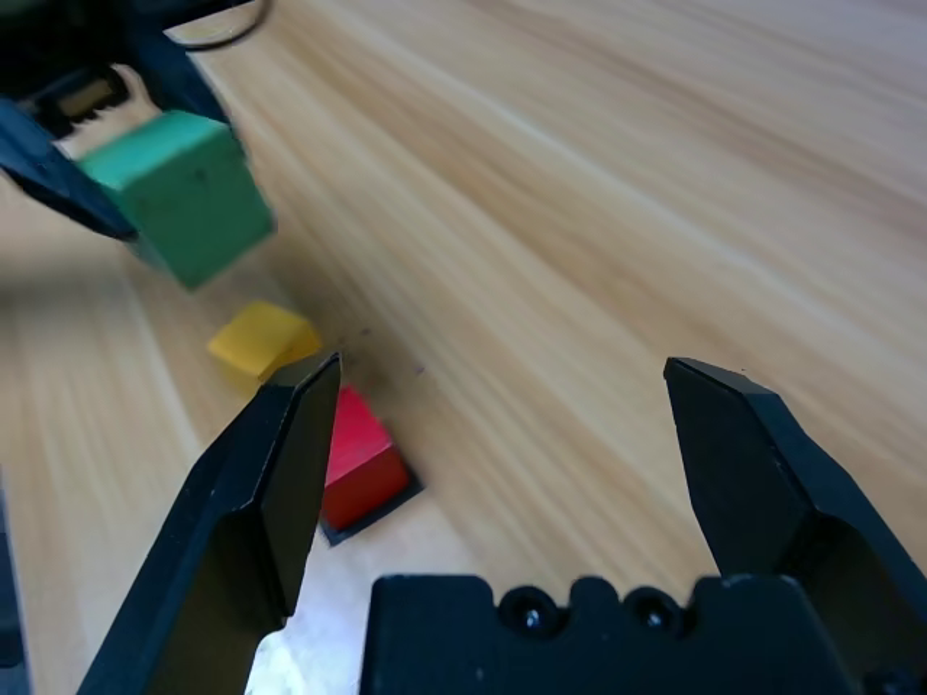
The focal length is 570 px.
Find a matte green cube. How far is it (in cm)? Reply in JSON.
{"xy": [175, 174], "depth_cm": 18.4}
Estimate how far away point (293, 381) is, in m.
0.11
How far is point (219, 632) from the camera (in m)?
0.07
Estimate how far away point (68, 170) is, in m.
0.18
